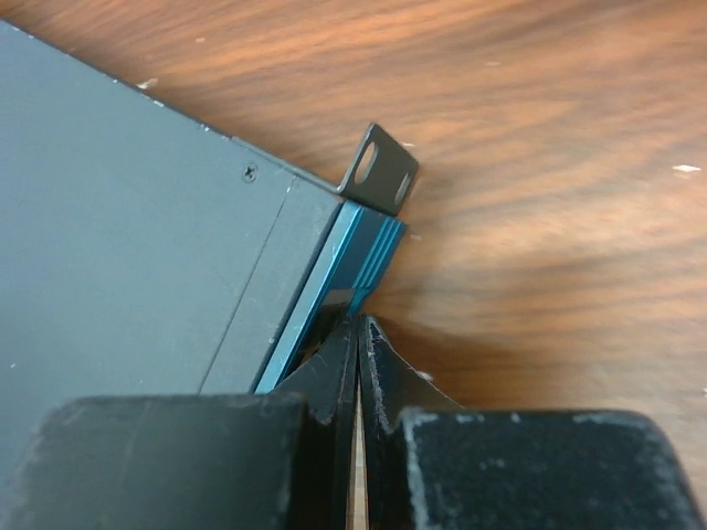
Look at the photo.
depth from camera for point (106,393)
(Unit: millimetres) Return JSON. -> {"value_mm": 141}
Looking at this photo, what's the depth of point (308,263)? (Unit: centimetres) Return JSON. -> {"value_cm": 11.4}
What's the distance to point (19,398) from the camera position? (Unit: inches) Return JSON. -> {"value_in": 6.3}
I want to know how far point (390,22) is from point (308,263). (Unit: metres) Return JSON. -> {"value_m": 0.096}
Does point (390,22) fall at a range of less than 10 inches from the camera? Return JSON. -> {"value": true}
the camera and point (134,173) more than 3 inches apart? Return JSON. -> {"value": true}
